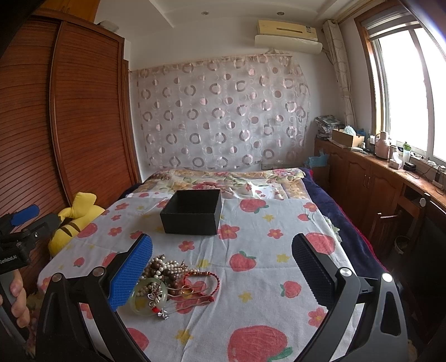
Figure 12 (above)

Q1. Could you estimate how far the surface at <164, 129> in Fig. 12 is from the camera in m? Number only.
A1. 2.12

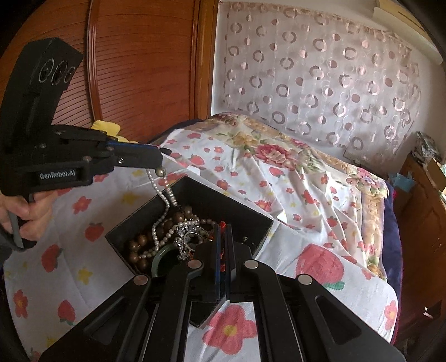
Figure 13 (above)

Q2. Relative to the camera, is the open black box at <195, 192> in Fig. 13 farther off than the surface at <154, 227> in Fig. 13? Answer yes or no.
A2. yes

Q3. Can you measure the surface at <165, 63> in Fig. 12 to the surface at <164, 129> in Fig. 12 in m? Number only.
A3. 0.94

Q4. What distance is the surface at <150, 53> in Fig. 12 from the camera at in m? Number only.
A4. 1.67

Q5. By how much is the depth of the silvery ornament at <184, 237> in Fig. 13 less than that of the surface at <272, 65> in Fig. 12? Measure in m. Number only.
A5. 1.50

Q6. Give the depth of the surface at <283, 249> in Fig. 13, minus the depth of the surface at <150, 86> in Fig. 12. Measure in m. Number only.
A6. -1.67

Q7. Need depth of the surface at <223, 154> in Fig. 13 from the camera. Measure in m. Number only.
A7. 0.88

